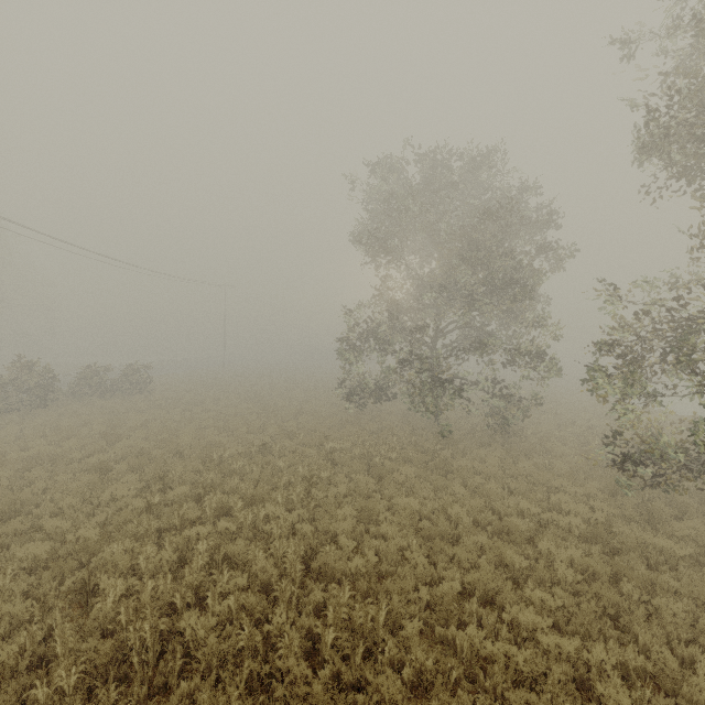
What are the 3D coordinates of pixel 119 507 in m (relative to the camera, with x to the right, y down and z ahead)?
(-6.55, 4.35, 9.91)

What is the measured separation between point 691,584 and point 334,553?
23.7ft

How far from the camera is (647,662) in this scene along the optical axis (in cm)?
529

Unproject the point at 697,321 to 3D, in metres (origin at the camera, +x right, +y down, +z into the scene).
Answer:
(7.72, -0.70, 7.88)

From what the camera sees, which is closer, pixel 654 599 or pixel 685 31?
pixel 654 599

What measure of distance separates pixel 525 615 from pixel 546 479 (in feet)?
24.1

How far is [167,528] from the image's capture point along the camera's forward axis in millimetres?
8914

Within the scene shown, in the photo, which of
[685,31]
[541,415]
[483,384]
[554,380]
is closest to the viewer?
[685,31]

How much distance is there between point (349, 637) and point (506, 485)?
8.39 m

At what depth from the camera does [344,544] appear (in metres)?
8.25

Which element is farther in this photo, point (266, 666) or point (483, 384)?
point (483, 384)

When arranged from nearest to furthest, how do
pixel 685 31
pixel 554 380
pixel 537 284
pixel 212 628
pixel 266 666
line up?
pixel 266 666
pixel 212 628
pixel 685 31
pixel 537 284
pixel 554 380

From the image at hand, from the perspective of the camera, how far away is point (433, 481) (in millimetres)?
12125

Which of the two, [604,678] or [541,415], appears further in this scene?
[541,415]

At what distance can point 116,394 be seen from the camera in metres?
28.3

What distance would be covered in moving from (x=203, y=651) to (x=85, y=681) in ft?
5.02

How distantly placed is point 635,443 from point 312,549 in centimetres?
974

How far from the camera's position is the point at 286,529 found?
28.4 feet

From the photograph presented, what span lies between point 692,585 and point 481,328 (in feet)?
37.9

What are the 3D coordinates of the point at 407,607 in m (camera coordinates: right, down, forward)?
(0.97, 4.55, 6.29)

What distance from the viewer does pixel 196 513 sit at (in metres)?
9.20
